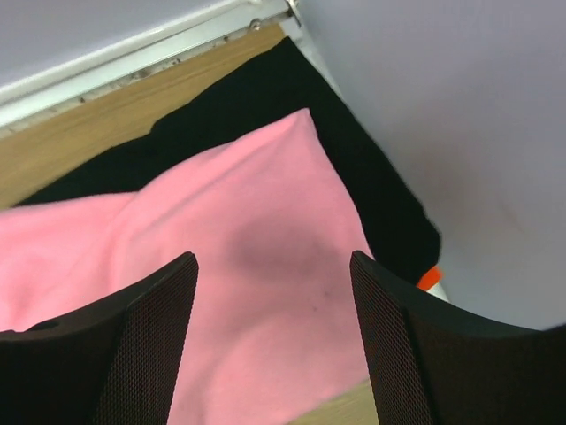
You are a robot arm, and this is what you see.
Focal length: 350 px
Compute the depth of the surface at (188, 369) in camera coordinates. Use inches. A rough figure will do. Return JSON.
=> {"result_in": 8}
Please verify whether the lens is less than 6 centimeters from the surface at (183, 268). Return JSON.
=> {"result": false}
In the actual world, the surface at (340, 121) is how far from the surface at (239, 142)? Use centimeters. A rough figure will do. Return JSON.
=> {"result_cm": 7}
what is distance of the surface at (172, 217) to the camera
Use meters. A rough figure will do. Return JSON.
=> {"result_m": 0.21}
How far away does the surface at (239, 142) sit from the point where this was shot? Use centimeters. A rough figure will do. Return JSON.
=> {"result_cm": 23}
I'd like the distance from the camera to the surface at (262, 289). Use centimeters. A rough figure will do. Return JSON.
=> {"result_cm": 20}
